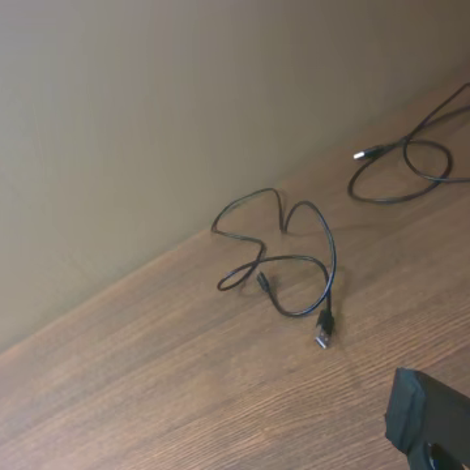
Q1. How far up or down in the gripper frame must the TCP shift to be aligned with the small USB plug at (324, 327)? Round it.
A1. down by 0.14 meters

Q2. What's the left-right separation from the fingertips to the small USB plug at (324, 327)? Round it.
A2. right by 0.10 meters

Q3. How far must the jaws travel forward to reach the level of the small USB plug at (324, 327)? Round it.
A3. 0.21 meters

